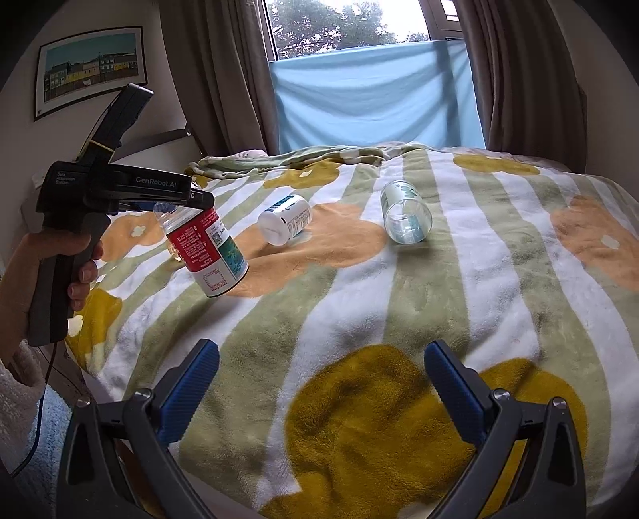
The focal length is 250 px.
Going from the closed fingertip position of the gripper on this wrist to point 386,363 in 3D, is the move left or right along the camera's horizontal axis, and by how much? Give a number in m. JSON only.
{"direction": "right", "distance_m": 0.049}

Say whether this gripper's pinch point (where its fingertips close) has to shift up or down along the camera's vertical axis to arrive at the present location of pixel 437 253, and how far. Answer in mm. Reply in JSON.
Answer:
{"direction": "up", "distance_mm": 58}

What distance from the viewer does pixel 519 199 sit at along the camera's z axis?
0.33m

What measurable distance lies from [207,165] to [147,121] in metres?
0.63

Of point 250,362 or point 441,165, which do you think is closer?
point 250,362

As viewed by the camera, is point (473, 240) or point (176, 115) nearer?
point (473, 240)

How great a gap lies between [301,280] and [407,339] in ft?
0.47

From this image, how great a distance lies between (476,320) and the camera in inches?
7.09

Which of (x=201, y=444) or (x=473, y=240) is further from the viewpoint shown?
(x=473, y=240)

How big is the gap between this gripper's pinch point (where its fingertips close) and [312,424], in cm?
7.5

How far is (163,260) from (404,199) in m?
0.45

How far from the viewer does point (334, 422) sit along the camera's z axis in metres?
0.15

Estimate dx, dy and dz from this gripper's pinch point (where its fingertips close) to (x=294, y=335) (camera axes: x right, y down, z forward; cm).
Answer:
(-2.3, 1.9, 7.9)

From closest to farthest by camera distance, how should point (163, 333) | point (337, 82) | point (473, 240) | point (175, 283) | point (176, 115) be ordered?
1. point (163, 333)
2. point (473, 240)
3. point (175, 283)
4. point (337, 82)
5. point (176, 115)

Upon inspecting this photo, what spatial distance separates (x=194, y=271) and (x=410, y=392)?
232mm

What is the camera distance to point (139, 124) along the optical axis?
917mm

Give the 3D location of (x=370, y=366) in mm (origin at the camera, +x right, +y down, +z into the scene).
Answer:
(39, 72, 174)

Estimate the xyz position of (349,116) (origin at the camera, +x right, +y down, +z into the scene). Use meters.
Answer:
(0.151, -0.795, 1.071)

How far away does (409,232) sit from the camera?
0.961ft

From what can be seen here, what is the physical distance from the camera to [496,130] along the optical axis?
28.13 inches

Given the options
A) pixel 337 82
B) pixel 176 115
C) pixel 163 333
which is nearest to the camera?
pixel 163 333

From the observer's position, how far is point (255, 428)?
0.493ft

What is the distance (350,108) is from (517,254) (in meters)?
1.15

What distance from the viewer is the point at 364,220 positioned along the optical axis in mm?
389

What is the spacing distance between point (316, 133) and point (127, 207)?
1.27m

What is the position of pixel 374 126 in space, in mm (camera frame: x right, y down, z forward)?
(276, -731, 1064)

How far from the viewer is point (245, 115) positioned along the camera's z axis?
1027mm
